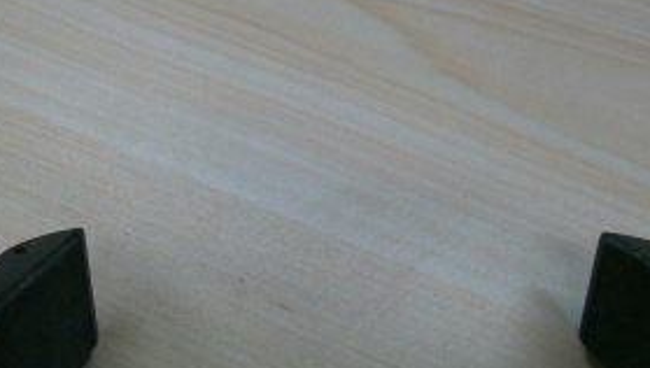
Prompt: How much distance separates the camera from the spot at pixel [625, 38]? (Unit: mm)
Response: Around 143 mm

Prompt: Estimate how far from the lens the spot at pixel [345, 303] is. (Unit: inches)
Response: Around 4.0 in

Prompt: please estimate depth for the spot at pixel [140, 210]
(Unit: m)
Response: Around 0.110 m

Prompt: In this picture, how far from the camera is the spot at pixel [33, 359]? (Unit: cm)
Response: Around 6.4 cm

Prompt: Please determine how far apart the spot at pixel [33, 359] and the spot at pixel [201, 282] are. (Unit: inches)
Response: Around 1.6 in

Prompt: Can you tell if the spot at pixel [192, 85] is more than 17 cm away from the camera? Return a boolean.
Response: False

